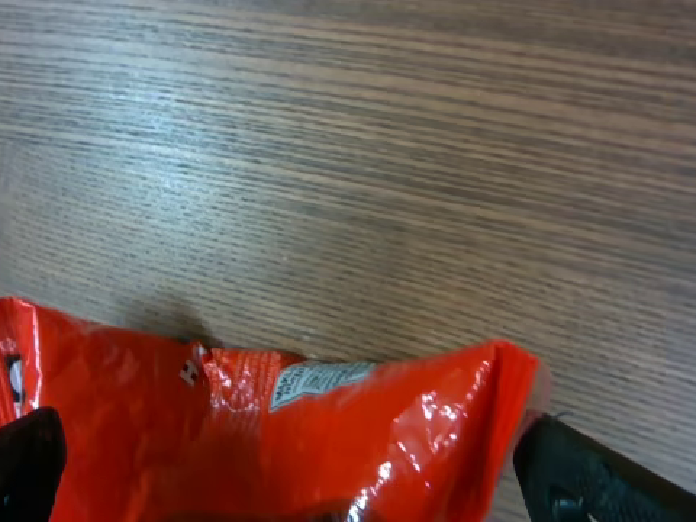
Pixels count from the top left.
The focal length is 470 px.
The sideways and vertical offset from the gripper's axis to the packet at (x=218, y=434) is 1.8 cm left and 2.0 cm down.
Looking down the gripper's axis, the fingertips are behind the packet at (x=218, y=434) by 2.0 cm.
